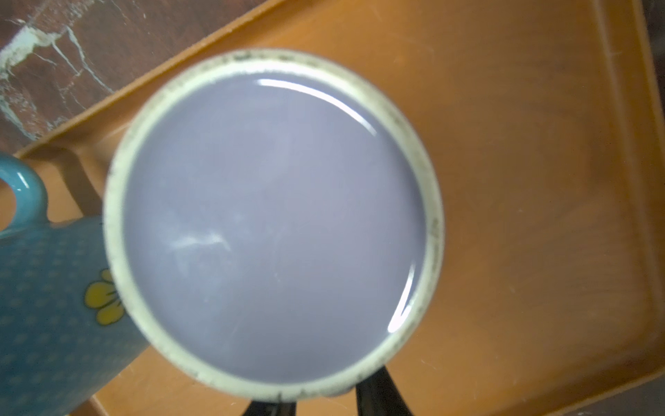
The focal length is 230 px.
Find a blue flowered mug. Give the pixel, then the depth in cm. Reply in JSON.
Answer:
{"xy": [47, 306], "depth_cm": 8.8}

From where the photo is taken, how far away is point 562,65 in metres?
0.123

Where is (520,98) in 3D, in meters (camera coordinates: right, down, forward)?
(0.106, -0.056, 0.126)

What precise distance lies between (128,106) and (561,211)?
9.82 inches

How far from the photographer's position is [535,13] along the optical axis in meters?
0.119

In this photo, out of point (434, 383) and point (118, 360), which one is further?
point (434, 383)

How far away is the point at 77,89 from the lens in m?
0.132

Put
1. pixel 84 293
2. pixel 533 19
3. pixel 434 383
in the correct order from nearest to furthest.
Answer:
pixel 84 293, pixel 533 19, pixel 434 383

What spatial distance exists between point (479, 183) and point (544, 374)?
132mm

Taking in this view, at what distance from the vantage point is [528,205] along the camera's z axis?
0.446ft

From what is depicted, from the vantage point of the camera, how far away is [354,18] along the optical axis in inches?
4.76

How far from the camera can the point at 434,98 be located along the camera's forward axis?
127 mm

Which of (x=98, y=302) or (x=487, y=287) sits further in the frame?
(x=487, y=287)

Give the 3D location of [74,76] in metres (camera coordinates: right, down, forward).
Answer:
(-0.140, -0.070, 0.131)

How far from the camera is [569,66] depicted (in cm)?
12.3

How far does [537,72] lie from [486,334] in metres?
0.146

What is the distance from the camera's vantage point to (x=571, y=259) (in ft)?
0.463

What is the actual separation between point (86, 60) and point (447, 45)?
0.644 ft
